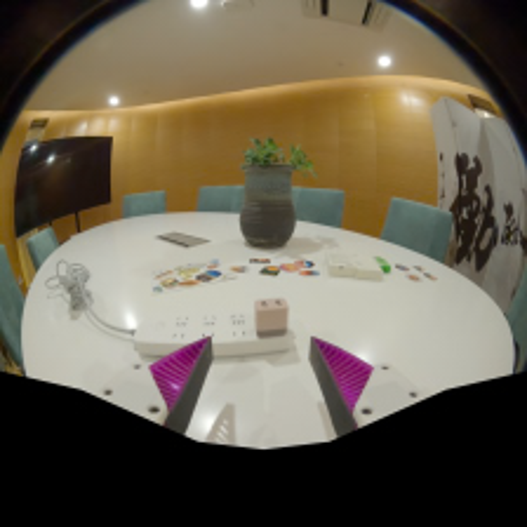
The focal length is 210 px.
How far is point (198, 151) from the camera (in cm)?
290.5
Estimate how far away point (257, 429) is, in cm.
15.8
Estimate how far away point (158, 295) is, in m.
0.404
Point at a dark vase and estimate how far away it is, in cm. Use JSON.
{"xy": [267, 217], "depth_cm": 65.1}
